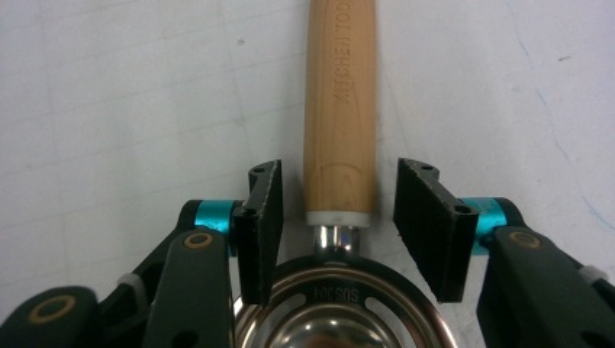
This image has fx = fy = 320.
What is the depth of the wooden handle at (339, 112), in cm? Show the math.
Physical span ≈ 2.3 cm
Edges: (304, 112), (375, 114)
Apparent span = √((375 - 304)² + (114 - 112)²) = 71 px
Depth = focal length · physical span / apparent span = 320 · 2.3 / 71 = 10.4 cm
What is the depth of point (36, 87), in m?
0.122
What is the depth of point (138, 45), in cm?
12.3
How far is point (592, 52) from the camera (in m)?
0.116
